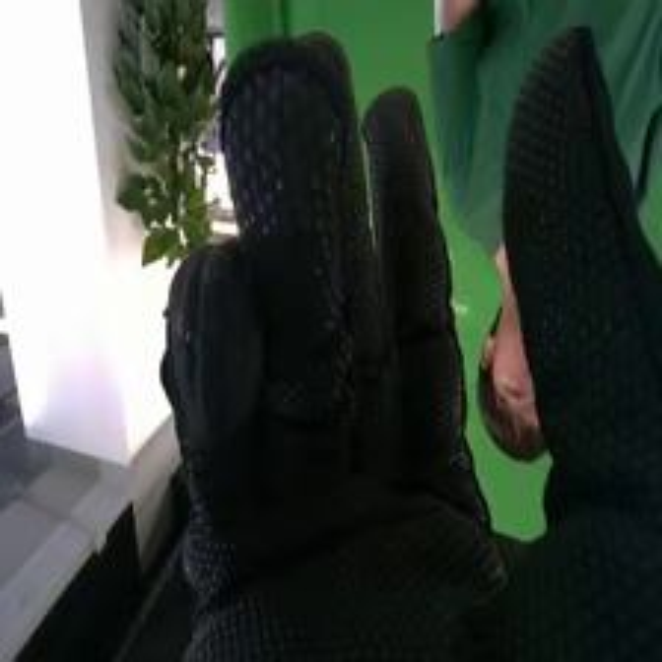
### Given the spot at pixel (527,500) and the spot at pixel (468,93), return the one farther from the camera. Answer in a sentence.
I'd go with the spot at pixel (527,500).

### Say how far the spot at pixel (527,500) is from the spot at pixel (131,376). Measure in m. Tell me briefly.
Straight line: 2.76m.

### Compute the depth of the spot at pixel (149,252) in camera coordinates. Measure in m. Tell me briefly.
Maybe 2.63m.

### Distance of the spot at pixel (119,601) from the lens, in m? Answer in a sentence.
It's 2.74m away.

### Measure the straight-line distance from the spot at pixel (149,223) to the spot at pixel (149,252). Measure in m. Tell me briefly.
Straight line: 0.13m.

### How far from the camera would you say the spot at pixel (149,223) is, in m? Tell me briefly.
Maybe 2.60m.

### what is distance of the spot at pixel (131,376) to the camera
Measure in m. Answer in a sentence.
The spot at pixel (131,376) sits about 2.66m away.

